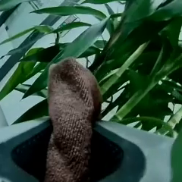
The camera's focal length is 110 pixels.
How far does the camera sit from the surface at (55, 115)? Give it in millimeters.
85 mm
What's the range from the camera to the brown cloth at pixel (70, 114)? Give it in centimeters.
8.3 cm
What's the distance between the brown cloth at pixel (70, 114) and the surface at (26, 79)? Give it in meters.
0.260 m
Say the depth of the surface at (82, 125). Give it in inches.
3.3 in
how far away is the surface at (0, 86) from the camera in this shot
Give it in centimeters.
97.6 cm
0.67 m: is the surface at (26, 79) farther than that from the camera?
no
